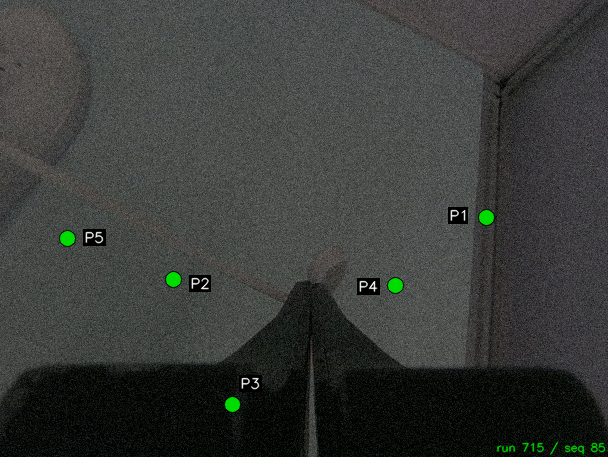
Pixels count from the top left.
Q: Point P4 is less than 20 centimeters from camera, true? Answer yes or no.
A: no
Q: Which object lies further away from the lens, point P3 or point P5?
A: point P5
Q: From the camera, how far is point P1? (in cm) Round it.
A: 54 centimeters
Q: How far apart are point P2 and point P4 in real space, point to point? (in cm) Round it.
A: 23 centimeters
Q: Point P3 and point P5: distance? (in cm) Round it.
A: 38 centimeters
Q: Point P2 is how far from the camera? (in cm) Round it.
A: 37 centimeters
